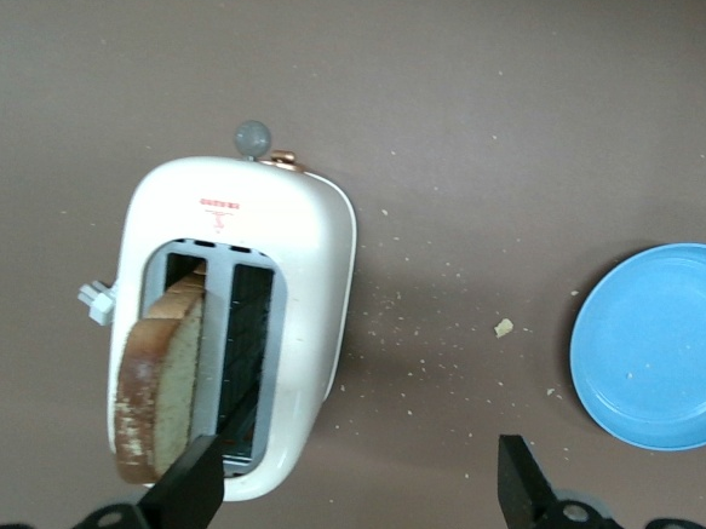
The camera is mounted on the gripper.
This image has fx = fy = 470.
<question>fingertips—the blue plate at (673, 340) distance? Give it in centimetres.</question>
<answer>About 40.0 centimetres from the blue plate at (673, 340).</answer>
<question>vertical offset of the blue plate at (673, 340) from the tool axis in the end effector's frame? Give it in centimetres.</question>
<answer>Shift 3.3 centimetres down.</answer>
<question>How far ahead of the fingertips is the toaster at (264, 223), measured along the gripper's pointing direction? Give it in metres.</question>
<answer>0.121 metres more.</answer>
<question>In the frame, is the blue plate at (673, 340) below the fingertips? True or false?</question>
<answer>False.</answer>
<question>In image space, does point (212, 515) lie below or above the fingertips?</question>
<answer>In the image, point (212, 515) is below the fingertips.</answer>
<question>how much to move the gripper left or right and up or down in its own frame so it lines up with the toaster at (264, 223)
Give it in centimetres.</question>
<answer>The gripper should go 6.5 centimetres left and 7.9 centimetres up.</answer>
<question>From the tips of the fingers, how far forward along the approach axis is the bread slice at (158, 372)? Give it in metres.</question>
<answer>Approx. 0.070 metres.</answer>
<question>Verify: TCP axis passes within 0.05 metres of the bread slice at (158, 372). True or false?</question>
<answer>false</answer>
